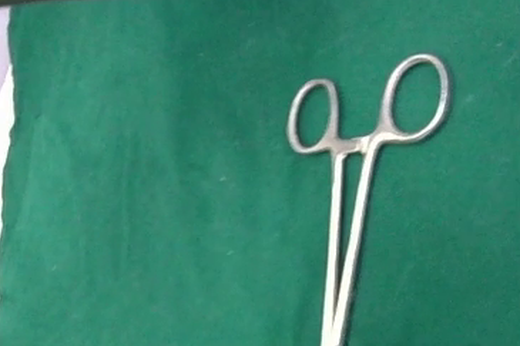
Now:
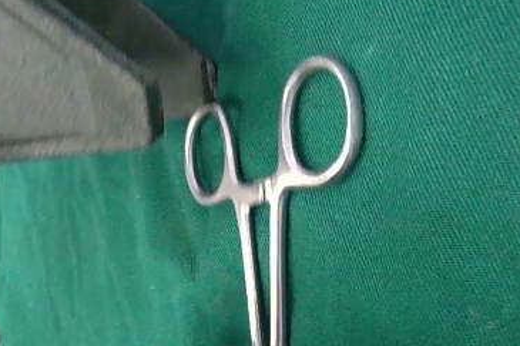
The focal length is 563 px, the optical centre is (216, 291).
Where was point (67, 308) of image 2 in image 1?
[108, 270]
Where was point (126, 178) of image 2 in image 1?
[208, 163]
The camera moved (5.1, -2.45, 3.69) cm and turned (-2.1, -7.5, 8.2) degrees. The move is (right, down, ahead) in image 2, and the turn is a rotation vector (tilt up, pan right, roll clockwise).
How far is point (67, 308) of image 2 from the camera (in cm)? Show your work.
Match in image 1: (108, 270)
Lens distortion: small
With the camera's turn undone = (108, 270) rotated by (2.1, 7.5, -8.2) degrees = (179, 260)
Disparity in x = 179 - 67 = 112 px
Pixels from centre = 179 - 216 = -37 px
Depth = (focal length * move right - pixels from centre * move ahead) / disparity = (563 * 5.1 - (-37) * 3.69) / 112 = (2871.3 - (-136.53)) / 112 = 3007.83 / 112 = 26.9 cm
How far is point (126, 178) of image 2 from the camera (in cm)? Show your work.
Match in image 1: (208, 163)
Lens distortion: small
With the camera's turn undone = (208, 163) rotated by (2.1, 7.5, -8.2) degrees = (262, 138)
Disparity in x = 262 - 126 = 136 px
Pixels from centre = 262 - 216 = 46 px
Depth = (focal length * move right - pixels from centre * move ahead) / disparity = (563 * 5.1 - 46 * 3.69) / 136 = (2871.3 - 169.74) / 136 = 2701.56 / 136 = 19.9 cm
